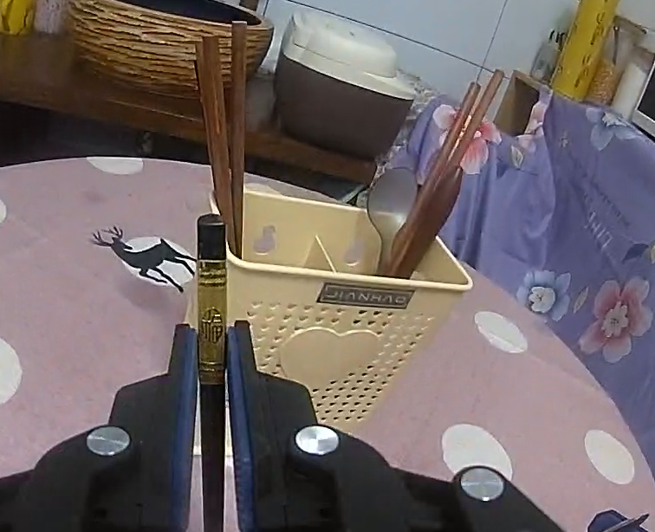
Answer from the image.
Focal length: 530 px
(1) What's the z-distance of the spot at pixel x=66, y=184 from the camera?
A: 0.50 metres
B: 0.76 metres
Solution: A
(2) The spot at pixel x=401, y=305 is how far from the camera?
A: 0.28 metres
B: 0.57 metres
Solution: A
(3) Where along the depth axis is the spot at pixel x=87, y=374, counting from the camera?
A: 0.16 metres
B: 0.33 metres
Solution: B
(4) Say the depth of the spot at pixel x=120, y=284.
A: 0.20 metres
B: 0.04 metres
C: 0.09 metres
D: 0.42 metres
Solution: D
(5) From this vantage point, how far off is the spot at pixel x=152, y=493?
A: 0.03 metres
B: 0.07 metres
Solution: B
